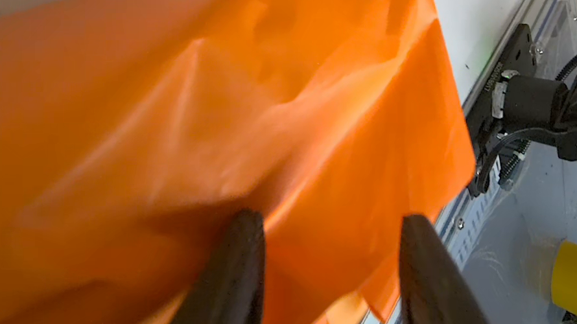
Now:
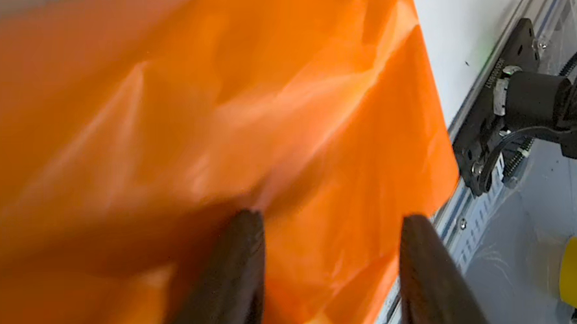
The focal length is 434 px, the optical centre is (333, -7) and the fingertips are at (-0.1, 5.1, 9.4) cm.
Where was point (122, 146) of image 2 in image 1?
[180, 116]
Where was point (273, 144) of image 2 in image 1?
[308, 123]
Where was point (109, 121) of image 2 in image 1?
[167, 94]
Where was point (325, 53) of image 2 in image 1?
[352, 42]
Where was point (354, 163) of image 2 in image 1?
[382, 146]
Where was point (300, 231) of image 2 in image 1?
[331, 214]
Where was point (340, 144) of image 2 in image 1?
[368, 127]
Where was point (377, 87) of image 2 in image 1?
[401, 74]
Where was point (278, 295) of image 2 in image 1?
[306, 278]
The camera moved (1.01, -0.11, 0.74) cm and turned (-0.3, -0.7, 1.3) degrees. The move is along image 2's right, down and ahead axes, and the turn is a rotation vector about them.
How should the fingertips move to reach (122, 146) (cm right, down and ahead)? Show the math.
Match in image 1: (180, 116)
Lens distortion: small
Corrected for the turn = (180, 116) rotated by (0.3, 0.7, -1.3) degrees = (189, 116)
Disparity in x = 189 - 122 = 67 px
Pixels from centre = 189 - 333 = -144 px
Depth = (focal length · move right - pixels from centre · move ahead) / disparity = (434 · 1.01 - (-144) · 0.74) / 67 = (438.34 - (-106.56)) / 67 = 544.9 / 67 = 8.1 cm
Right of the camera ≈ -4.0 cm
Down from the camera ≈ 2.7 cm
Offset = (right, down, depth) - fingertips = (-4.0, 2.7, 8.1) - (-0.1, 5.1, 9.4) = (-3.9, -2.4, -1.3) cm
Between the fingers? no
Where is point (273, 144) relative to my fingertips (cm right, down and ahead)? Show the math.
Match in image 1: (308, 123)
Lens distortion: small
Corrected for the turn = (308, 123) rotated by (0.3, 0.7, -1.3) degrees = (316, 121)
Disparity in x = 316 - 273 = 43 px
Pixels from centre = 316 - 333 = -17 px
Depth = (focal length · move right - pixels from centre · move ahead) / disparity = (434 · 1.01 - (-17) · 0.74) / 43 = (438.34 - (-12.58)) / 43 = 450.92 / 43 = 10.5 cm
Right of the camera ≈ -1.5 cm
Down from the camera ≈ 3.4 cm
Offset = (right, down, depth) - fingertips = (-1.5, 3.4, 10.5) - (-0.1, 5.1, 9.4) = (-1.4, -1.7, 1.1) cm
Between the fingers? no
